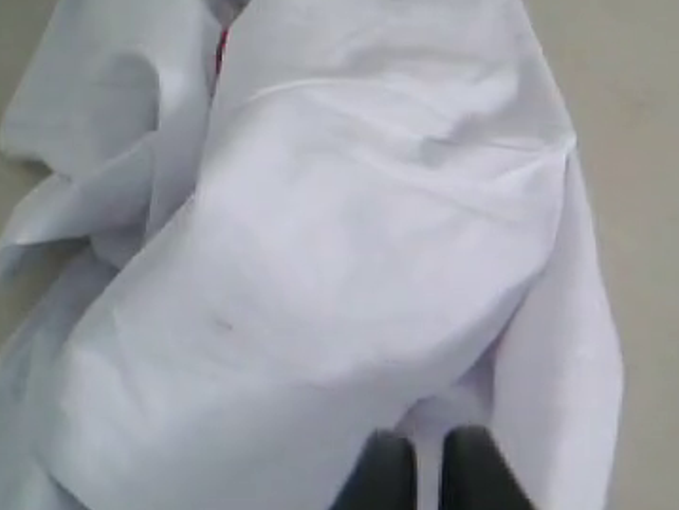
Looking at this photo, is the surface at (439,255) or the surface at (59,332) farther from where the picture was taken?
the surface at (59,332)
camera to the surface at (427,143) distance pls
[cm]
approx. 29.9 cm
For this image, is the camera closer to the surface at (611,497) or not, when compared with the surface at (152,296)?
no
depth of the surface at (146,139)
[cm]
approx. 28.3 cm
